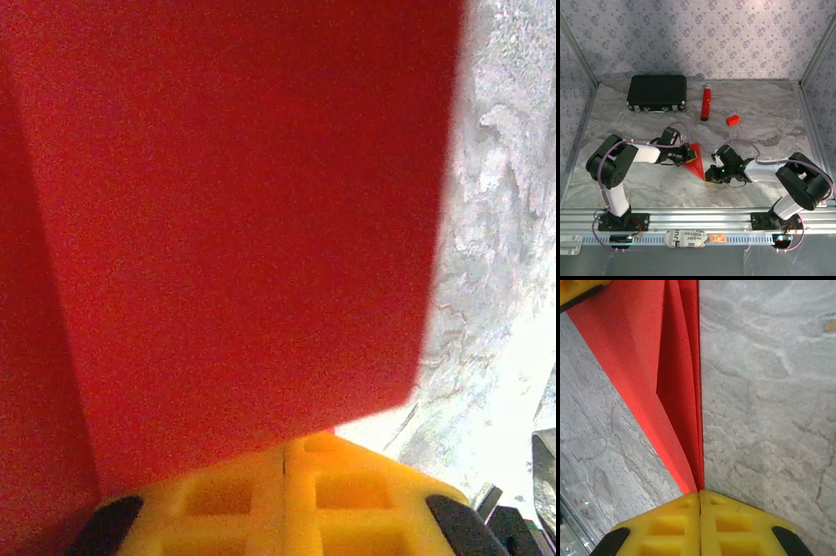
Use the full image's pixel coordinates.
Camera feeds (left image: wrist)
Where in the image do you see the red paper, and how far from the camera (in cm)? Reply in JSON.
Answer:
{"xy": [222, 210], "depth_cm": 6.0}

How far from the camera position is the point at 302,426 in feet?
0.267

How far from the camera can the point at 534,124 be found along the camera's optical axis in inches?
6.62

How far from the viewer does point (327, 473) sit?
70 millimetres

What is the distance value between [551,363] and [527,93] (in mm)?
443

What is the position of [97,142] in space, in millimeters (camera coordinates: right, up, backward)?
(-19, 14, -47)

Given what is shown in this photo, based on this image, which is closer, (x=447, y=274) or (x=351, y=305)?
(x=351, y=305)

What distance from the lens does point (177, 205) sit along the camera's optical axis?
0.181 feet

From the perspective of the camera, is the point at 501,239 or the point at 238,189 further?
the point at 501,239

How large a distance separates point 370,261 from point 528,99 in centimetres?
11.2

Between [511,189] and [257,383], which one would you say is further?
[511,189]

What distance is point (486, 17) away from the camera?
4.31 inches

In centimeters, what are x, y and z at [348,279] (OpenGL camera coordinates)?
(1.2, 0.0, -8.1)

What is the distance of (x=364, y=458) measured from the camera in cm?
7.3

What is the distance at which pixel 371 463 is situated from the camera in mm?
71

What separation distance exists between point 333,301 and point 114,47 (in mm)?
51

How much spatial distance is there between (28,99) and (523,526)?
222 millimetres

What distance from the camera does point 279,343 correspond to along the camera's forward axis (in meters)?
0.072
